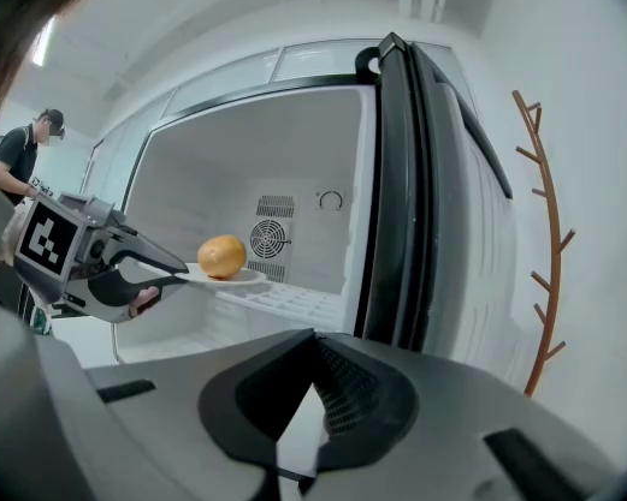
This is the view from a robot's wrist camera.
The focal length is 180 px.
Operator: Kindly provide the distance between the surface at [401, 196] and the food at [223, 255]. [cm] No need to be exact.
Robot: 22 centimetres
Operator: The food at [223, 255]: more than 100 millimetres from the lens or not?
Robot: yep
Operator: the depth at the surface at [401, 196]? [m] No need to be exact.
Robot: 0.09 metres
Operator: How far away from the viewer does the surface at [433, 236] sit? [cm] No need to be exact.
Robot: 8 centimetres
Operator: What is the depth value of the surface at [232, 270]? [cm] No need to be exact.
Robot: 23 centimetres
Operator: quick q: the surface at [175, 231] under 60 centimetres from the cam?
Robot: yep
